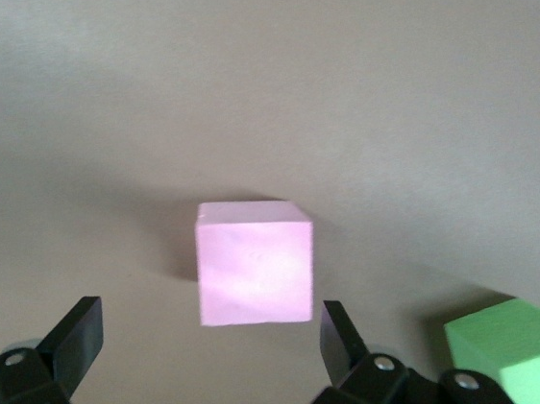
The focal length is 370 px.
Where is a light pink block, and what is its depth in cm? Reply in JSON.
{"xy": [254, 263], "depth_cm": 20.2}
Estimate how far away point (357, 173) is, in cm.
26.1
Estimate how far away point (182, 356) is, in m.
0.27
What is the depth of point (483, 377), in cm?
9.6
